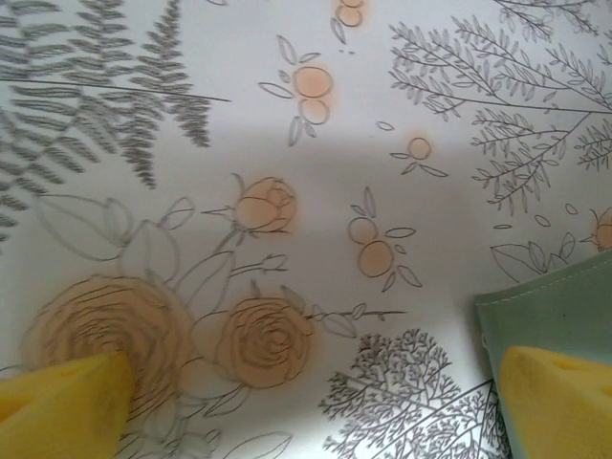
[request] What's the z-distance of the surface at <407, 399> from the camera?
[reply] Close to 11.8 centimetres.
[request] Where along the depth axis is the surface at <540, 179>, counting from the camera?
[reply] It's about 14.3 centimetres away.
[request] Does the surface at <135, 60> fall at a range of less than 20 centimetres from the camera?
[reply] Yes
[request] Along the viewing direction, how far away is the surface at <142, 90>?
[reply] That's 10.7 centimetres.
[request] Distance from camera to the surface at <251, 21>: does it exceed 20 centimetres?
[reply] No
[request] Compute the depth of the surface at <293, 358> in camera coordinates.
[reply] That's 11.0 centimetres.
